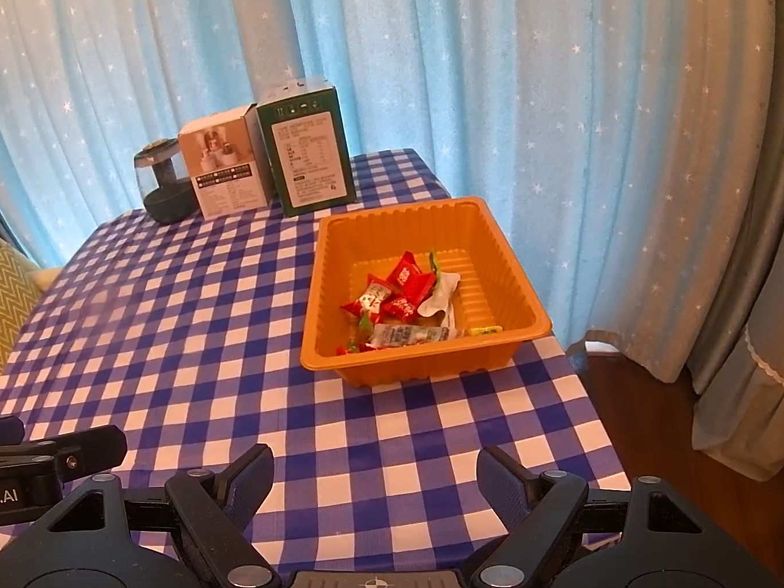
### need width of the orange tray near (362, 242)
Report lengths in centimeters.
21.5 centimeters

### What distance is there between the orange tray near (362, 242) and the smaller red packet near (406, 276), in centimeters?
10.6 centimeters

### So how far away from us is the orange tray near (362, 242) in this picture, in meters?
0.554 meters

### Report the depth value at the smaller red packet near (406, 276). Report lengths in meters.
0.482 meters

